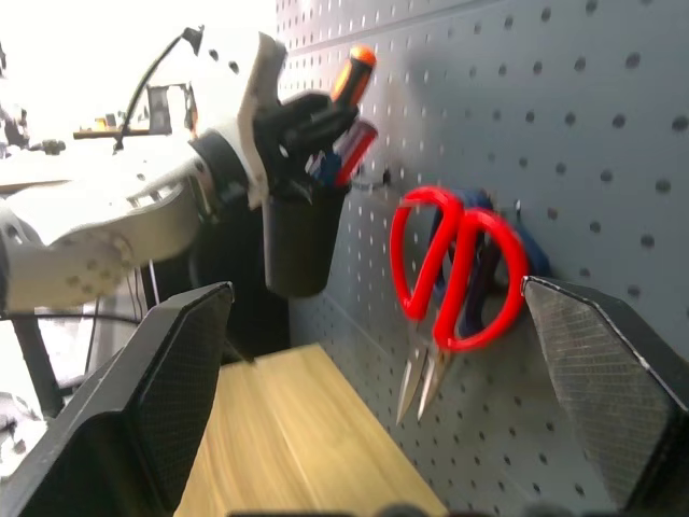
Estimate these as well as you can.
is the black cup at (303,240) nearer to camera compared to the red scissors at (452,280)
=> nope
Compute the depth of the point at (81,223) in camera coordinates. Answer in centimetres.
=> 22.0
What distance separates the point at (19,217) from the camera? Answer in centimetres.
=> 21.5
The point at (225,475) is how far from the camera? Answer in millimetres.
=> 407
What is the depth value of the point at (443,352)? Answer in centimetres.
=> 30.7
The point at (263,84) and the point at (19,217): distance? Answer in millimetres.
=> 150
